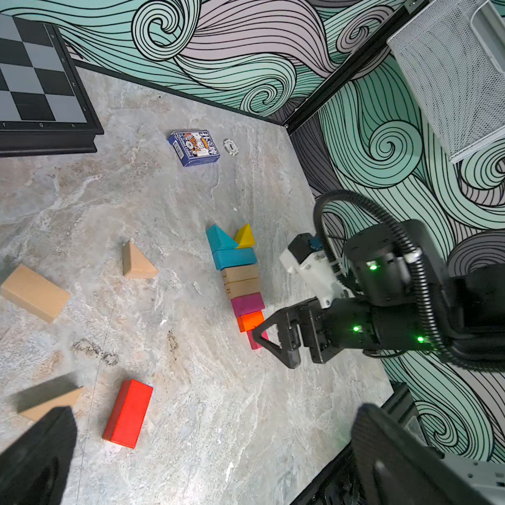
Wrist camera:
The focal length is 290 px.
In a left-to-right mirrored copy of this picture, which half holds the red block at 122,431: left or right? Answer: Right.
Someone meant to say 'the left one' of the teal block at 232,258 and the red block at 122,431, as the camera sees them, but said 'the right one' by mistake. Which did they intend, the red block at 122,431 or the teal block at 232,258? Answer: The red block.
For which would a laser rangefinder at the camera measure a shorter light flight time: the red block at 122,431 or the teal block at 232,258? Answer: The red block.
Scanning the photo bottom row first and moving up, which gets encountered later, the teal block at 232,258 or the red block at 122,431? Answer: The teal block.
